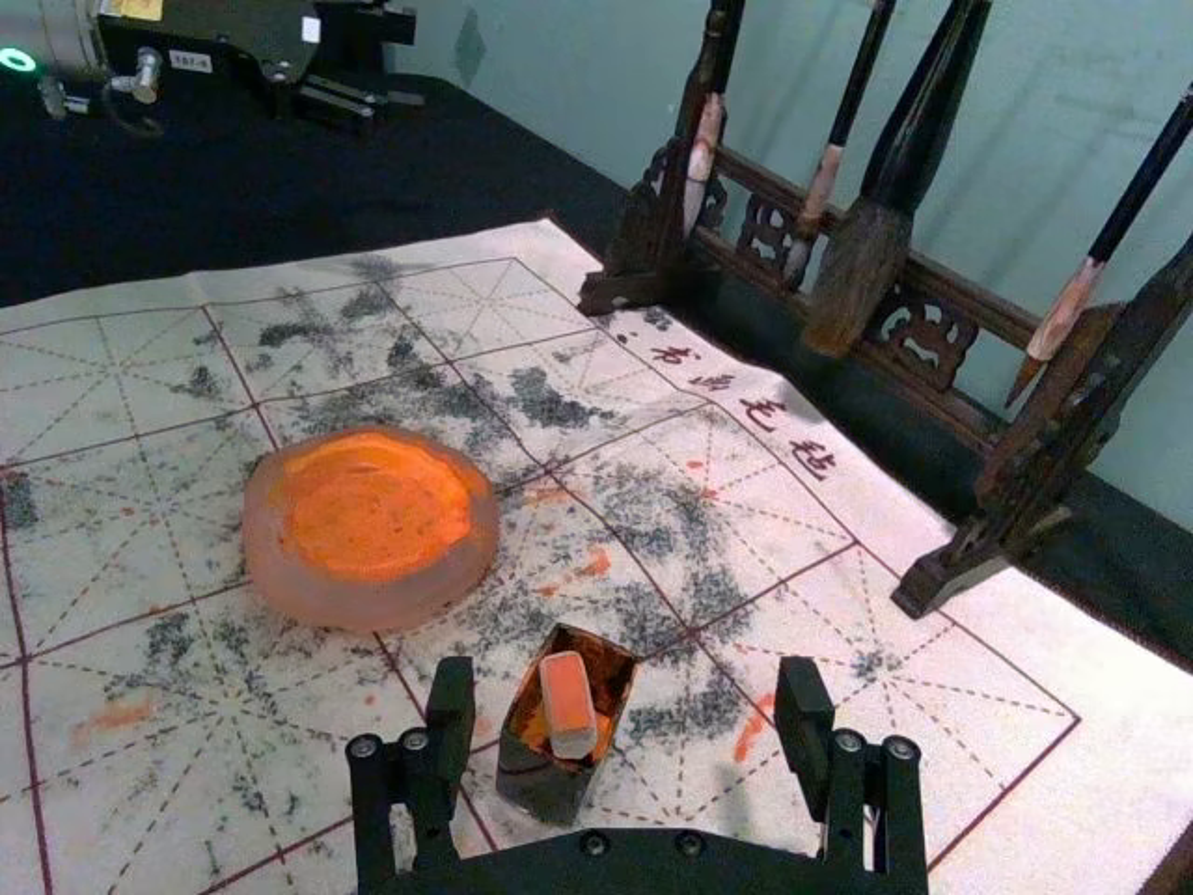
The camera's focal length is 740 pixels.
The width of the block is 1.1 cm.
